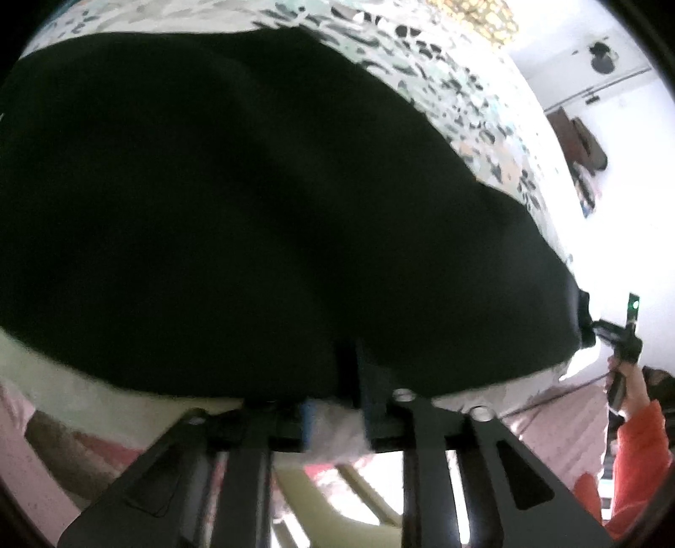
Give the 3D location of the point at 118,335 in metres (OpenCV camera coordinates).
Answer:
(-0.092, 0.024, 0.081)

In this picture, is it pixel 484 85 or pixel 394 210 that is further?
pixel 484 85

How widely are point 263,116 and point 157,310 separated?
0.114 meters

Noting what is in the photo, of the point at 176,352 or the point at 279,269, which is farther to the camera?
the point at 279,269

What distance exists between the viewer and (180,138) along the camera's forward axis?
0.334 ft

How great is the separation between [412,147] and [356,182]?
0.065 meters

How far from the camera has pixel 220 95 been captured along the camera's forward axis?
0.110 metres

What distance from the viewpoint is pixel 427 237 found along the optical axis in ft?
0.516

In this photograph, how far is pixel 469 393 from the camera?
0.171m

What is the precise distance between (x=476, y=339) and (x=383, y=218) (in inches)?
4.27

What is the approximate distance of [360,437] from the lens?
13.0 cm

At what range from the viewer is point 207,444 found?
62 millimetres

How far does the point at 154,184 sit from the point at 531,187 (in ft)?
1.667

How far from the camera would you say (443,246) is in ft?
0.534

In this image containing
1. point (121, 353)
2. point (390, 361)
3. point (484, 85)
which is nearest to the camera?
point (121, 353)

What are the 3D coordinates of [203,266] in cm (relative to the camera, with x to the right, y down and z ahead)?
(-5.6, -0.5, 10.1)

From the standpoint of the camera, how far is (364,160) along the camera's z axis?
0.479ft

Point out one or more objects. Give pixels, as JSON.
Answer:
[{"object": "red sleeve", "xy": [641, 455]}]
